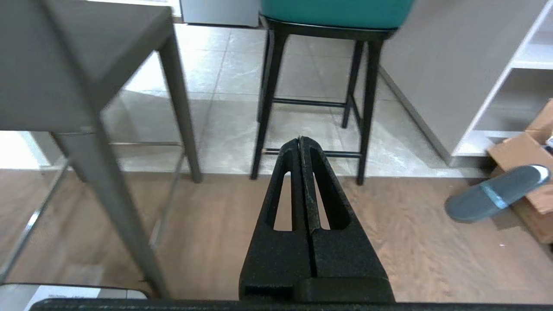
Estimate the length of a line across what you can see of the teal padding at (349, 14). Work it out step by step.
Actual size ~ 34.9 cm
Opposite edges: (262, 14), (407, 14)
Apparent size = 407 - 262 = 145 px
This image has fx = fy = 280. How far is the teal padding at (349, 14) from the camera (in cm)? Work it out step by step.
Distance from the camera = focal length * actual size / apparent size = 280 * 34.9 / 145 = 67.4 cm
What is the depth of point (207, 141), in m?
1.167
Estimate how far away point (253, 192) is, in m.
0.976
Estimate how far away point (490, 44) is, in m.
0.861
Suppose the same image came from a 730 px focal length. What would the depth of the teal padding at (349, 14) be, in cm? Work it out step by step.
Distance from the camera = focal length * actual size / apparent size = 730 * 34.9 / 145 = 175.7 cm
